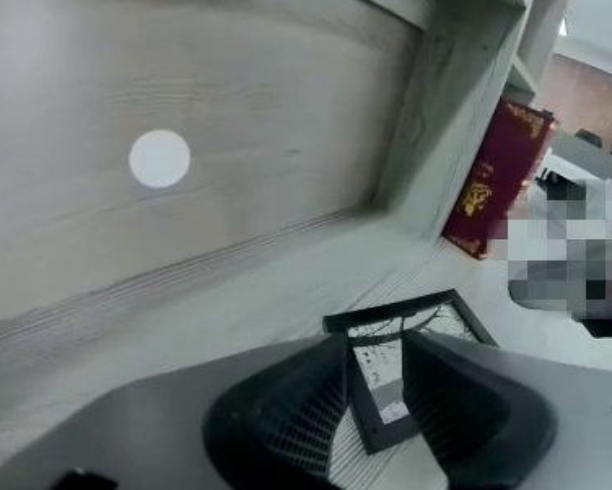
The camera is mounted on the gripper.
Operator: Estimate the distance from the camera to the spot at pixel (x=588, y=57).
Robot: 142.3cm
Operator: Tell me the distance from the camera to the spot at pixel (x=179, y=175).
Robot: 21.6cm
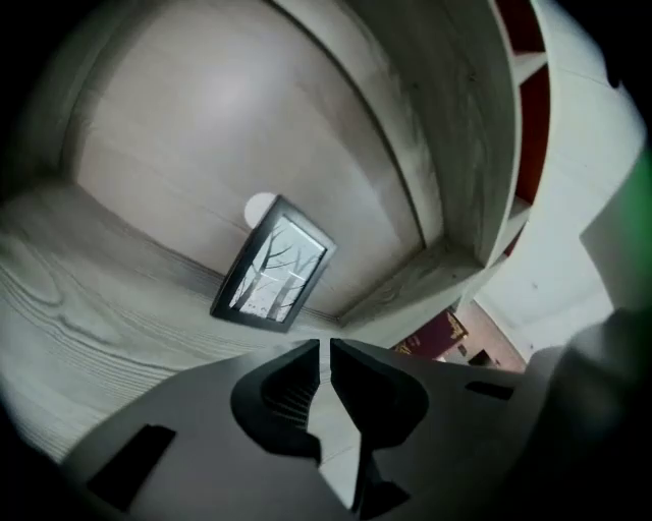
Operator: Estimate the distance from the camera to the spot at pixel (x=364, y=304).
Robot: 36.5cm
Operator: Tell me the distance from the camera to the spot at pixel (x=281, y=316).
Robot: 20.5cm
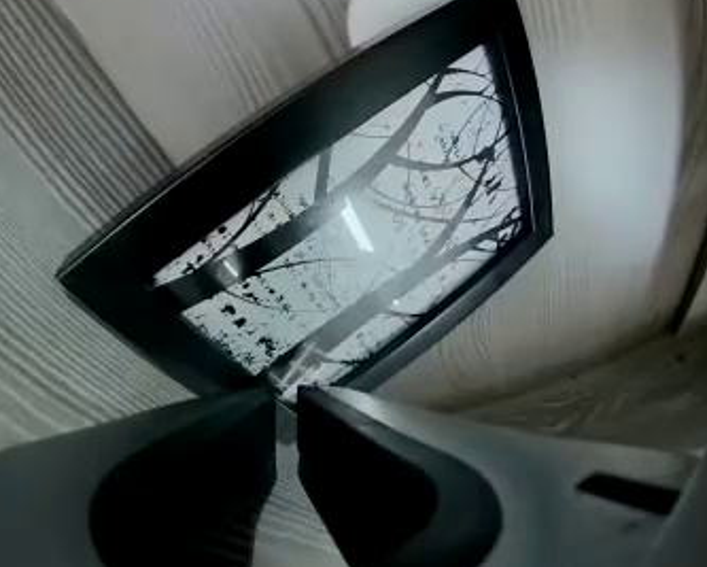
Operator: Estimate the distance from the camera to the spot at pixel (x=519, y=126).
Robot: 10.2cm
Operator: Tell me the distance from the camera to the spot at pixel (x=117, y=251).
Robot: 6.5cm
